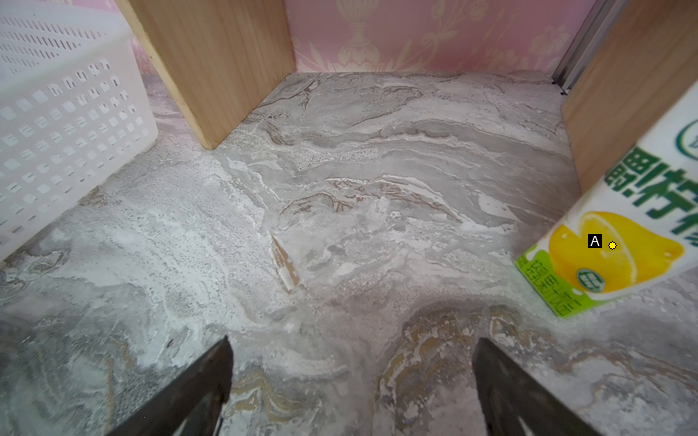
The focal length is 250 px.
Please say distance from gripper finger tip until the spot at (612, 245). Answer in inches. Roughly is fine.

5 in.

